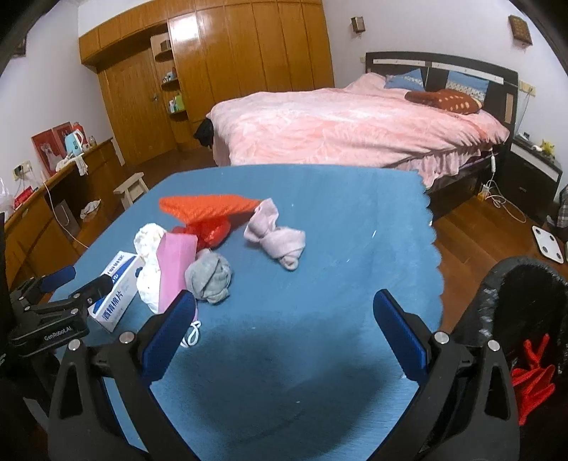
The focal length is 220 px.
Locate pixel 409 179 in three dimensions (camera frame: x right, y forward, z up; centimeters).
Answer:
(22.1, 33.5, 9.6)

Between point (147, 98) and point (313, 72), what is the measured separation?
8.574ft

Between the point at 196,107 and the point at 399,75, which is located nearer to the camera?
the point at 399,75

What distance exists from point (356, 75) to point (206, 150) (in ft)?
7.67

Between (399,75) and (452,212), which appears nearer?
(452,212)

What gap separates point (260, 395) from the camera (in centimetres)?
12.9

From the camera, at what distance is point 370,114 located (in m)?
0.67

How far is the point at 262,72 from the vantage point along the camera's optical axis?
244.0 cm

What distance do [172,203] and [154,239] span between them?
68mm

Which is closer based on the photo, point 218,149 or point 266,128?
point 266,128

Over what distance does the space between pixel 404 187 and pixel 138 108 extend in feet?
12.28

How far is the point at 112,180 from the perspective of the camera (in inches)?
60.02

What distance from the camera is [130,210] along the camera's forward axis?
16.21 inches

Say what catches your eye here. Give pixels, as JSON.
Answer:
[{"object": "black-lined bin", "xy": [525, 294]}]

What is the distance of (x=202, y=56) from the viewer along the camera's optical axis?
1993 mm

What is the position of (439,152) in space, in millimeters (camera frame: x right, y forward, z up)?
(640, 691, 334)

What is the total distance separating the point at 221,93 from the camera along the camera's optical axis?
242.8cm

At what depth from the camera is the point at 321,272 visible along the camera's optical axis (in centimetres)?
21.5
